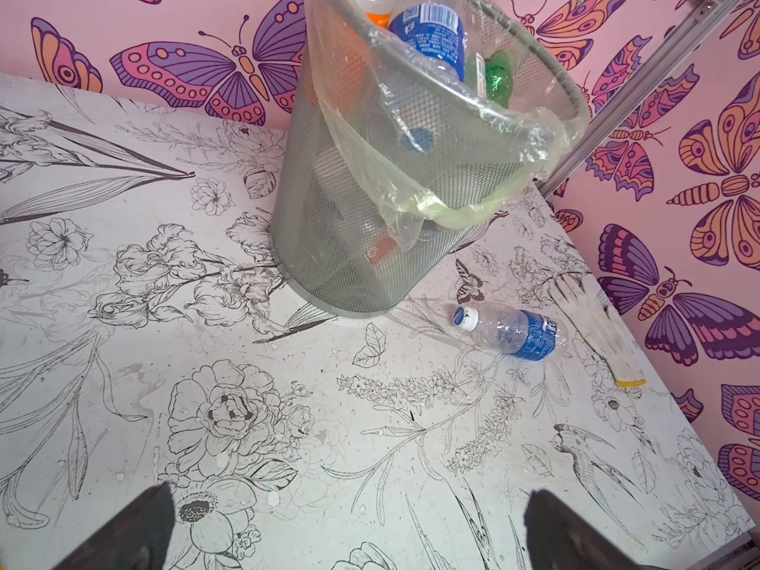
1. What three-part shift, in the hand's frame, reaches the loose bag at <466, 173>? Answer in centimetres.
8.4 centimetres right, 4.9 centimetres up, 21.3 centimetres forward
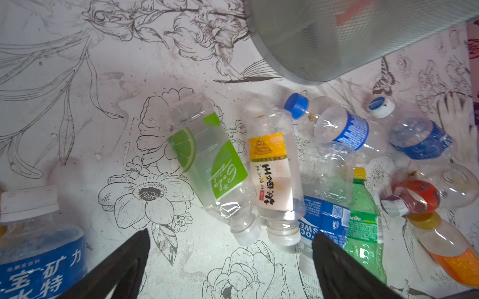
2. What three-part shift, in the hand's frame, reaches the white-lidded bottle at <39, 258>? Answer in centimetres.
13.7 centimetres left, 3.3 centimetres down, 1.0 centimetres forward
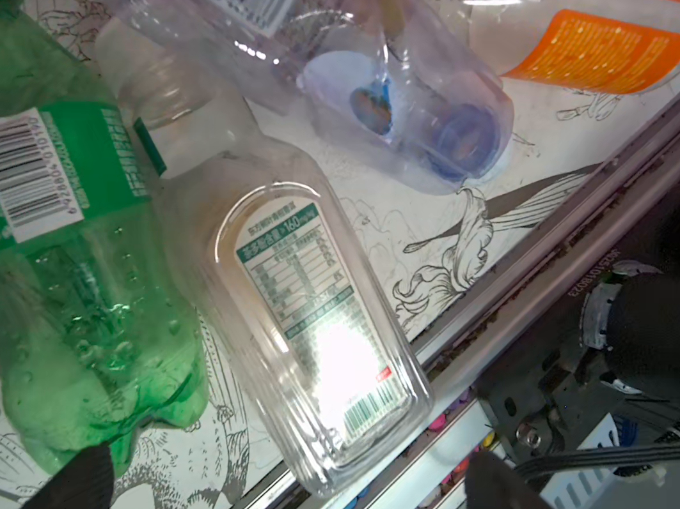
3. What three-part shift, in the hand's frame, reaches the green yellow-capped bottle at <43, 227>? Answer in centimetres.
6.6 centimetres left, 3.7 centimetres up, 4.1 centimetres forward
